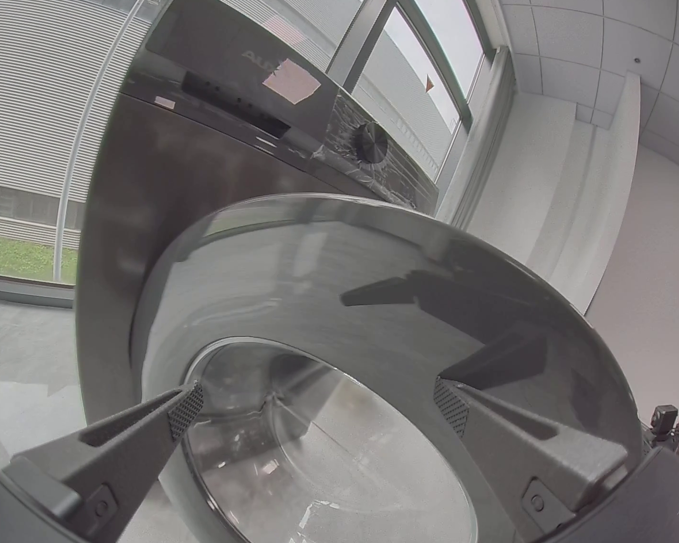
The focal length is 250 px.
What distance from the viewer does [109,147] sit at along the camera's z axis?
14.1 cm

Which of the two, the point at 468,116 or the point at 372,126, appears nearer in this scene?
the point at 372,126

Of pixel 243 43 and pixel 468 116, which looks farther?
pixel 468 116

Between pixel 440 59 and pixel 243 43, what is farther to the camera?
pixel 440 59

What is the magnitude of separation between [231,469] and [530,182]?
3.07 m

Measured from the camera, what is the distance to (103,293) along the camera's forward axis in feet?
0.61

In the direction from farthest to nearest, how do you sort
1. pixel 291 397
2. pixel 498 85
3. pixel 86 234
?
pixel 498 85, pixel 291 397, pixel 86 234

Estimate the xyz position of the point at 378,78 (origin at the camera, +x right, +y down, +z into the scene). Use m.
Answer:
(0.229, -1.013, 1.091)

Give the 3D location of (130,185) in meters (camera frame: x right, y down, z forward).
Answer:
(-0.185, -0.077, 0.168)

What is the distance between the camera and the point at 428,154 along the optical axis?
1.79m

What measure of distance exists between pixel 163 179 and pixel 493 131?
2.72 m

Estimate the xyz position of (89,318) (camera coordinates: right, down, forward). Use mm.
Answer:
(-262, 54, 183)

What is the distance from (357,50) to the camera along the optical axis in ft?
2.85

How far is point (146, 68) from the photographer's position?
127 mm

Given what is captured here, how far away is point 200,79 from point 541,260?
292.5 cm

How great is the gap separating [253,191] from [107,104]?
0.17 m

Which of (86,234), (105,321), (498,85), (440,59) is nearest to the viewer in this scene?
(86,234)

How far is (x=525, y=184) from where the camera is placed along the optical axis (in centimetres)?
213.3

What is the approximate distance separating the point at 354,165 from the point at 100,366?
418 mm

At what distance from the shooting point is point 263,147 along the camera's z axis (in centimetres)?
23.5

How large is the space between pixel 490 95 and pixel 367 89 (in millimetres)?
1522

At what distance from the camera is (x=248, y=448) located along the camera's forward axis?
1.704 feet

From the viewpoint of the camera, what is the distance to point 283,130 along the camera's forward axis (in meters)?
0.24
